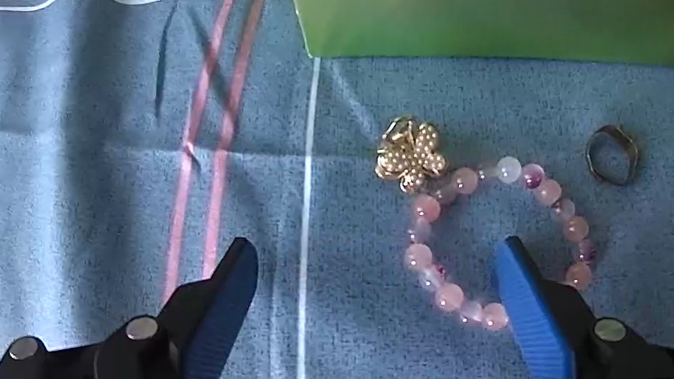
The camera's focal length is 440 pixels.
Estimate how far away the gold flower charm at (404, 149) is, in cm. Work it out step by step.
Physical span: about 2.2 cm
Edge pixels: (382, 135), (442, 174)
Span in pixels = sqrt((442 - 382)^2 + (174 - 135)^2) = 72 px
Depth = focal length * physical span / span in pixels = 440 * 2.2 / 72 = 13.4 cm
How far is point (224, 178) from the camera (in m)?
0.142
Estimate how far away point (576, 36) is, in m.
0.144
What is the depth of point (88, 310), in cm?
11.7
